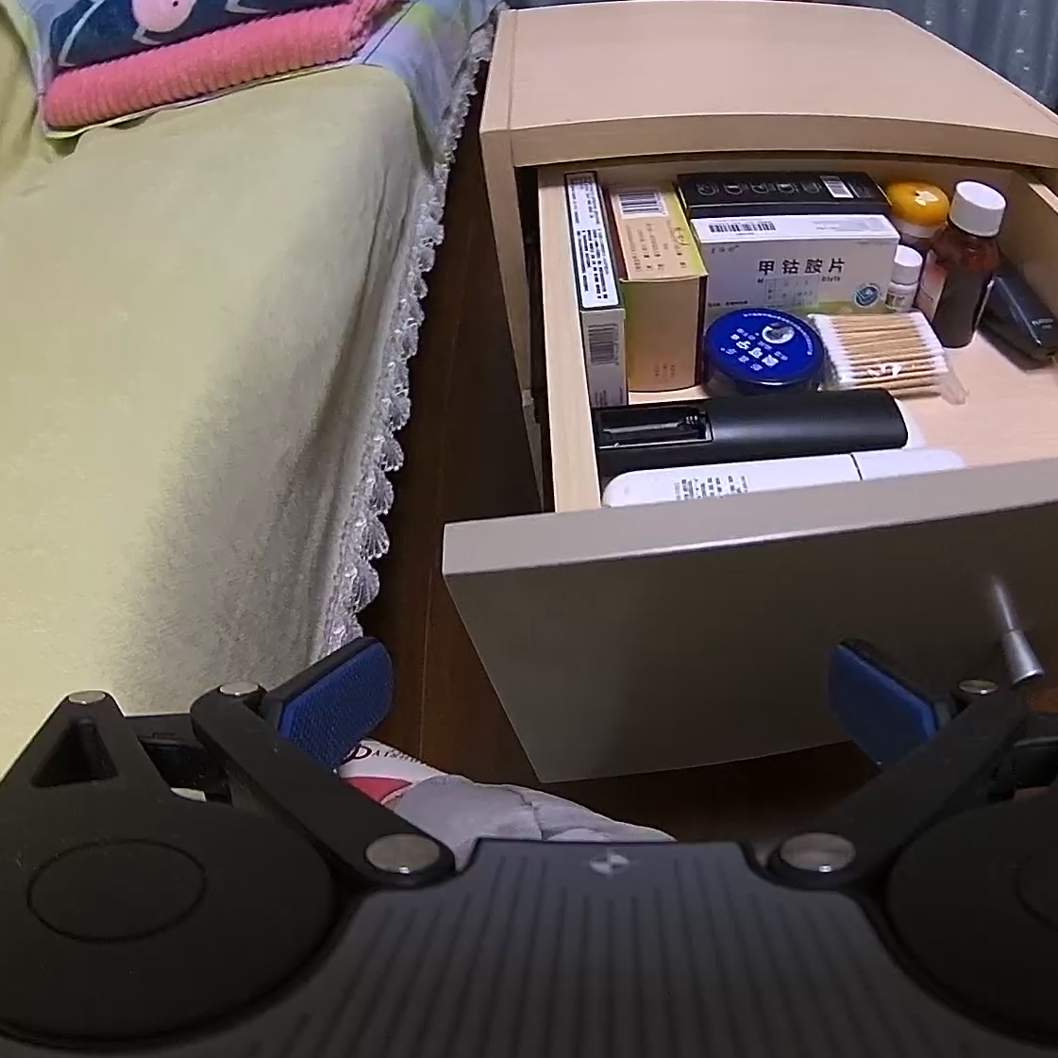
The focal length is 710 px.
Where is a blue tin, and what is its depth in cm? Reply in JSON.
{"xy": [755, 349], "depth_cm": 37.9}
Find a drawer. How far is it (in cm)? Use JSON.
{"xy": [640, 639], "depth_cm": 20.7}
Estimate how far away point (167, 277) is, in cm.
38.0
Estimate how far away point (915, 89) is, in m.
0.388
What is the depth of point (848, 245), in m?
0.377
